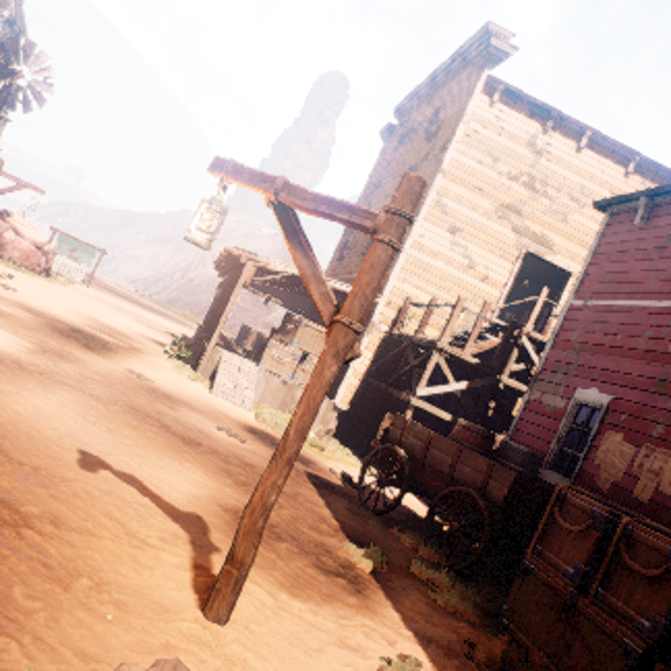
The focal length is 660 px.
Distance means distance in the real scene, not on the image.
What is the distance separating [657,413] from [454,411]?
906cm

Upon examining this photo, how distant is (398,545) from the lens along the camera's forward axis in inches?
378

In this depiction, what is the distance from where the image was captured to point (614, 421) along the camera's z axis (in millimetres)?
11109

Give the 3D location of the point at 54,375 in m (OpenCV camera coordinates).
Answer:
(-4.35, 0.62, 9.81)

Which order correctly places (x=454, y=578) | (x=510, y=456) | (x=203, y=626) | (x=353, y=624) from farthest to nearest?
(x=510, y=456), (x=454, y=578), (x=353, y=624), (x=203, y=626)

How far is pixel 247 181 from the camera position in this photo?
5.02 meters

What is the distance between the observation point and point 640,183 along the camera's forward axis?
67.0ft

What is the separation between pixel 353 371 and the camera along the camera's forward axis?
18.8 meters

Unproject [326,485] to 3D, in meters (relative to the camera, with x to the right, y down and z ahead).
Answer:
(-0.22, 2.57, 11.57)

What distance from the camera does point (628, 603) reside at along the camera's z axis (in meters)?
6.58

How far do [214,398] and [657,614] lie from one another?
10.8 m

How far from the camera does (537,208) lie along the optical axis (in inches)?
778

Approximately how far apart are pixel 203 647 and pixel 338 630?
1.65m

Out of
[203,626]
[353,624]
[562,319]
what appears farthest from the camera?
[562,319]

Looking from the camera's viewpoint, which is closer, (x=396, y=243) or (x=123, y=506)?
(x=396, y=243)

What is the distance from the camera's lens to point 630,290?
39.9ft

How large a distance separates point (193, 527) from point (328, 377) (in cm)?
257

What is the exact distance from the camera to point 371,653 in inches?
213

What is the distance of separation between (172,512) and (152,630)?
7.75ft

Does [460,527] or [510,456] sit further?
[510,456]

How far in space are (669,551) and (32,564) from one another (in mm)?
5396

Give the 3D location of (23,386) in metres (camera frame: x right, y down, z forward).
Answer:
(-4.10, 0.66, 8.30)
